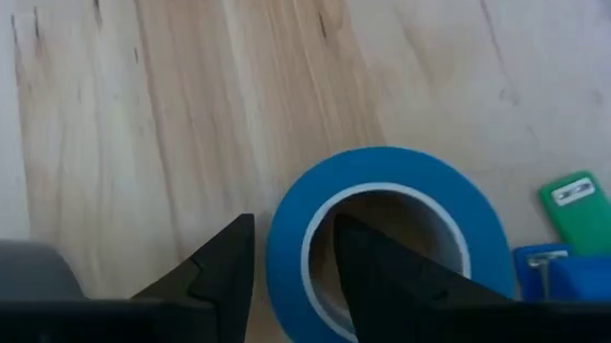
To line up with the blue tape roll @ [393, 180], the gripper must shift right.
